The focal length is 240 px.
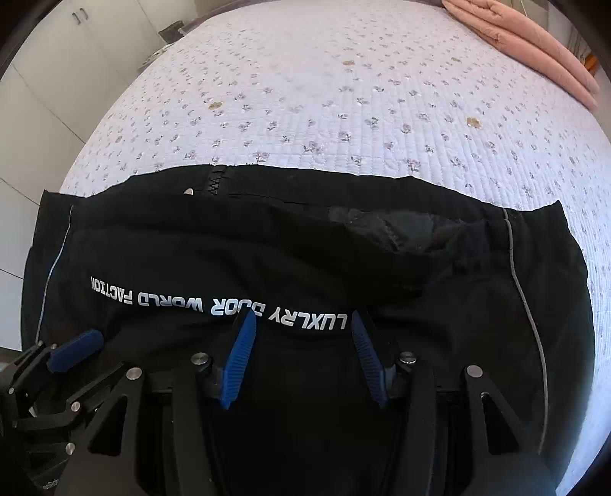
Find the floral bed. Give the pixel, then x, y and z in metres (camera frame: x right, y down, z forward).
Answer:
(343, 95), at (0.043, -0.173, 0.208)

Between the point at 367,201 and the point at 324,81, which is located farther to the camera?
the point at 324,81

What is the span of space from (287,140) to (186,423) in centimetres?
20.8

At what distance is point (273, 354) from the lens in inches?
4.63

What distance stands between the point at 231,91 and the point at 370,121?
0.622 ft

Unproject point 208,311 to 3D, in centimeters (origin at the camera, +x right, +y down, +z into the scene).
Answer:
(-5.5, 3.2, 12.4)

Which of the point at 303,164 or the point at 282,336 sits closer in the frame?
the point at 282,336

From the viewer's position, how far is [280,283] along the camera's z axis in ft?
0.413

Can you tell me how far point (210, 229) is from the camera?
0.135 metres

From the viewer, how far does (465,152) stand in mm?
171

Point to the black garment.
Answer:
(267, 251)

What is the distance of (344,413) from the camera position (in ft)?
0.324

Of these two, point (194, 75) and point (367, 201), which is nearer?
point (367, 201)

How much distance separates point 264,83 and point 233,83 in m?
0.056

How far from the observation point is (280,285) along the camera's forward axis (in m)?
0.126

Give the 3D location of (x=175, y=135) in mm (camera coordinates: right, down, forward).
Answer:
(-157, -147, 227)

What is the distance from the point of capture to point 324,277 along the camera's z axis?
0.407 ft

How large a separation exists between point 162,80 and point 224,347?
56.0 cm

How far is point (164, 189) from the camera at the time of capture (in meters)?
0.159
